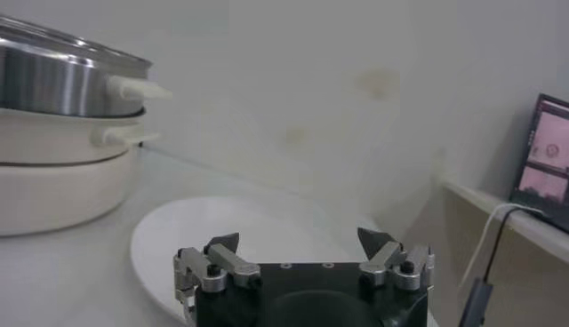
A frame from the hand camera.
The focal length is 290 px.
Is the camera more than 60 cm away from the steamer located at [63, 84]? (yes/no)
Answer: no
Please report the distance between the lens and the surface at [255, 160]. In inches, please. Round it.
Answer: 29 in
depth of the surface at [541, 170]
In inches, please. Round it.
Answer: 26 in
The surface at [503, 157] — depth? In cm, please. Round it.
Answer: 73 cm
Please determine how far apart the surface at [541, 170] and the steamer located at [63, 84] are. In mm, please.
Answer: 901 mm
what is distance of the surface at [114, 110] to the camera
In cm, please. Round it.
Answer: 36 cm
